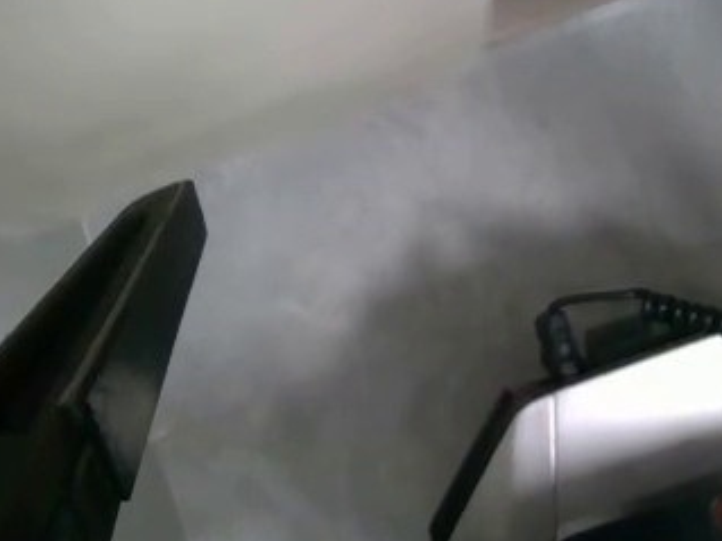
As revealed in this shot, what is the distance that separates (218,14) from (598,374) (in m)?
0.332

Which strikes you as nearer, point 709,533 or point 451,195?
point 709,533

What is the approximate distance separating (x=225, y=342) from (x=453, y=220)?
0.264 m

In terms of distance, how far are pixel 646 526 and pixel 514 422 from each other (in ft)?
0.376

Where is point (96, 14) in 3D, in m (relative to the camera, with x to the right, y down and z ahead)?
(-0.104, -0.102, 0.297)

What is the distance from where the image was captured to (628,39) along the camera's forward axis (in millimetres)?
714

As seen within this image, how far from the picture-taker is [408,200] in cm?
74.9

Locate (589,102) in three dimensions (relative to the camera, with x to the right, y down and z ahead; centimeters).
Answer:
(23.1, -16.9, 72.2)

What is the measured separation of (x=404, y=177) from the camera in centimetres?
74.9

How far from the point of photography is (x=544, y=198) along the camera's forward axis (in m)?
0.730

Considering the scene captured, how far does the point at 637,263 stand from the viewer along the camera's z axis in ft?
2.359

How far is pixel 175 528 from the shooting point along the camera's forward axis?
2.525 feet

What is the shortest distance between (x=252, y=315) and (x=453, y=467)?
0.255 m

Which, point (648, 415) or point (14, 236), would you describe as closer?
point (648, 415)

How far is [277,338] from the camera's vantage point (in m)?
0.766

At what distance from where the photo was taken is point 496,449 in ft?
1.659

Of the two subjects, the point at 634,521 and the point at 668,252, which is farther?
the point at 668,252

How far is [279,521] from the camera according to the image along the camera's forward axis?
766 millimetres

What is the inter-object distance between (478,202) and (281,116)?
0.854ft

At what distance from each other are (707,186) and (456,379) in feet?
1.041

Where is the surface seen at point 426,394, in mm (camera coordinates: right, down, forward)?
(68, 125, 748)
